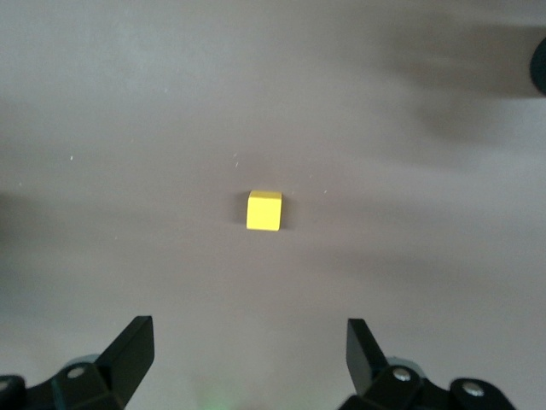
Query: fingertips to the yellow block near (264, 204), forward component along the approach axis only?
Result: Still 33.3 centimeters.
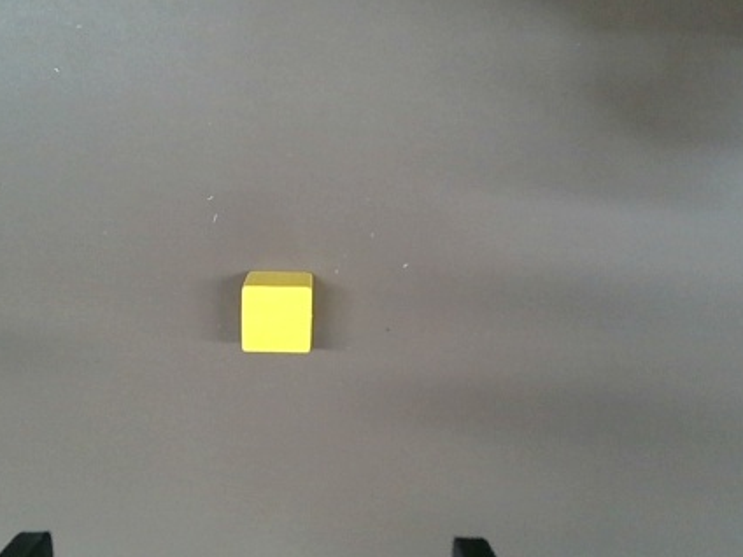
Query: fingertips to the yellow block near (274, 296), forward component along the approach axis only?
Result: Still 32.0 centimeters.
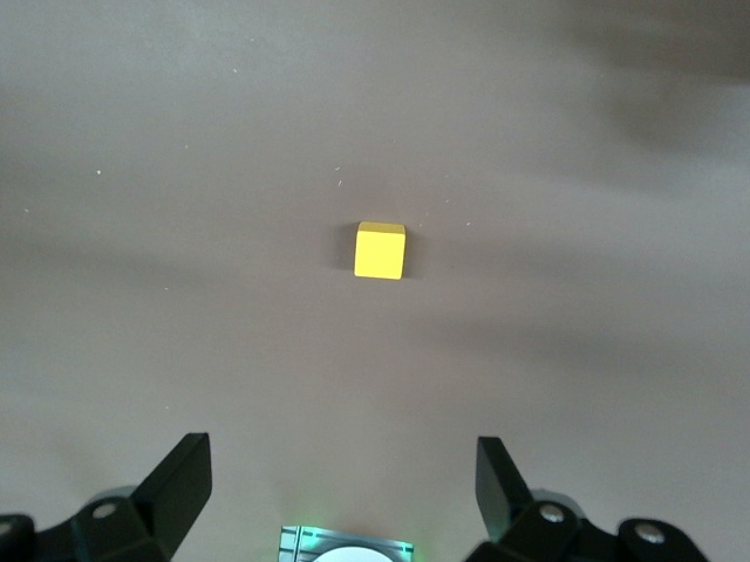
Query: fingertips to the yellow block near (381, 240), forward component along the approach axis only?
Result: Still 31.0 centimeters.
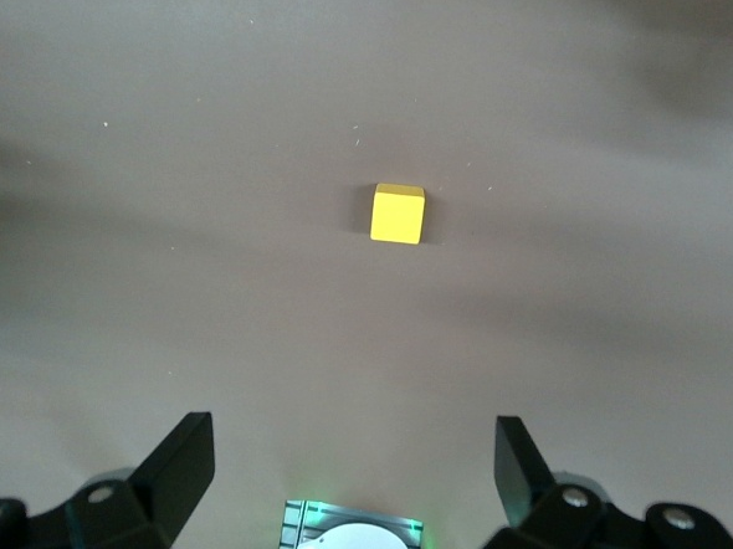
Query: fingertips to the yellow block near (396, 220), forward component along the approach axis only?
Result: Still 32.3 centimeters.
